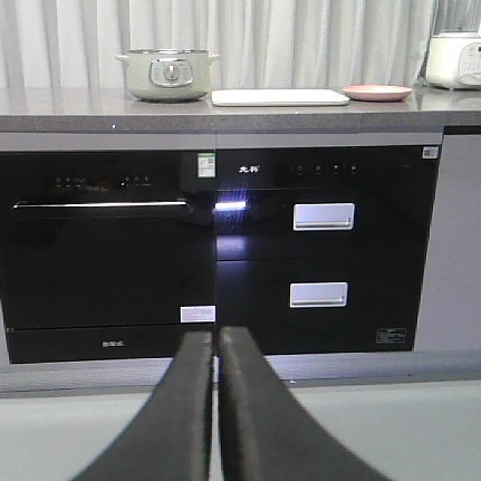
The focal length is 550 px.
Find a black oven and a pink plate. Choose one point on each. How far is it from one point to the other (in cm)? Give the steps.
Black oven: pixel (104, 234), depth ≈ 147.5 cm
Pink plate: pixel (372, 92), depth ≈ 158.4 cm
Offset across the image ≈ 84.8 cm
Depth offset = 158.4 − 147.5 = 10.9 cm
Total distance = √(offset across the image² + depth offset²) = √(84.8² + 10.9²) = 85.5 cm
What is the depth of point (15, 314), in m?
1.539
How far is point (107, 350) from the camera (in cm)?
160.8
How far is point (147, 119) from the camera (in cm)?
137.3
